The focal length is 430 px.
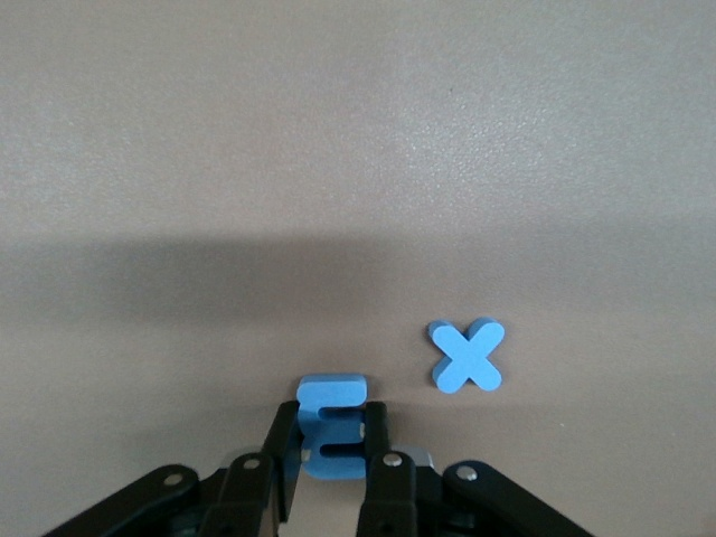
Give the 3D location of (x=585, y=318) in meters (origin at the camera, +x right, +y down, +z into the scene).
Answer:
(0.079, 0.017, 0.151)

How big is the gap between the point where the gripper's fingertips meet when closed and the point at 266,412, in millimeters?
26

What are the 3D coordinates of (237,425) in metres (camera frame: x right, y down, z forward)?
(-0.045, 0.057, 0.157)

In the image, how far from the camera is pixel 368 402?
0.15 metres

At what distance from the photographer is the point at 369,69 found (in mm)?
140

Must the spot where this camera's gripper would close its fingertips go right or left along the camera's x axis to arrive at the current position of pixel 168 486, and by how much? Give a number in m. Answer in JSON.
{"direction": "left", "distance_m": 0.036}

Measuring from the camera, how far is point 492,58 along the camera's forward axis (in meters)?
0.14

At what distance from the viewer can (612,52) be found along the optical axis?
13.9cm

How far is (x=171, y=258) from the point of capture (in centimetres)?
14.9

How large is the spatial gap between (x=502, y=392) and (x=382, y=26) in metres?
0.13

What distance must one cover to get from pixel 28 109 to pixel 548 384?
201mm

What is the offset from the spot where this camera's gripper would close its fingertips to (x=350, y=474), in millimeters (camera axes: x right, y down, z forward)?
(7, 10, -17)

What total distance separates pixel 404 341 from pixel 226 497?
76mm

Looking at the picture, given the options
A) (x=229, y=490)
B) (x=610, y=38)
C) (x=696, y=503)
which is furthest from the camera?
(x=696, y=503)

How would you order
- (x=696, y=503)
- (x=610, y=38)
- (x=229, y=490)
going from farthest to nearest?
(x=696, y=503)
(x=610, y=38)
(x=229, y=490)

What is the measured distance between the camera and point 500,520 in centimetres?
9.2

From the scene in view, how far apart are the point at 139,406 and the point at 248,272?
6.5 centimetres

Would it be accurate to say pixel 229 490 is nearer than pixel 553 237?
Yes

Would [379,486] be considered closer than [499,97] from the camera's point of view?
Yes

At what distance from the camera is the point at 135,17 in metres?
0.14

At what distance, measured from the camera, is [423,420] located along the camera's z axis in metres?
0.16

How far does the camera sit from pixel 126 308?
0.496 feet

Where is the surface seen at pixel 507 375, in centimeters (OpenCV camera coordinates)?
(5.2, 3.8, 15.4)

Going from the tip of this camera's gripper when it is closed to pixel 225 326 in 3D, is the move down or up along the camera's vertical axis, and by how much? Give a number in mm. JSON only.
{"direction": "up", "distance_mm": 40}

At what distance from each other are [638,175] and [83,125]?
18.6 centimetres

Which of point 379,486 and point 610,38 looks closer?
point 379,486

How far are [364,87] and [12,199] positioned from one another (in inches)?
4.92
